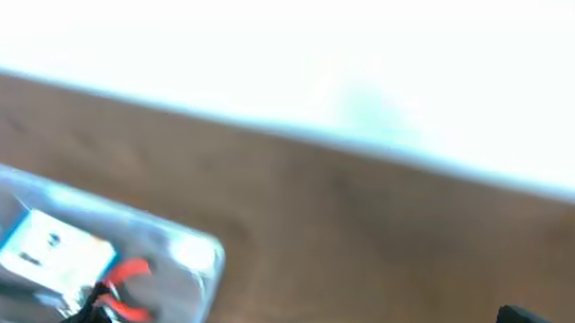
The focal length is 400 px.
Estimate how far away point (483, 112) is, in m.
0.597
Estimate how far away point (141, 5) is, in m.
0.528
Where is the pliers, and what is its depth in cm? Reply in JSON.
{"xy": [129, 268], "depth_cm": 55.3}
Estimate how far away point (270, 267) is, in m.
0.588
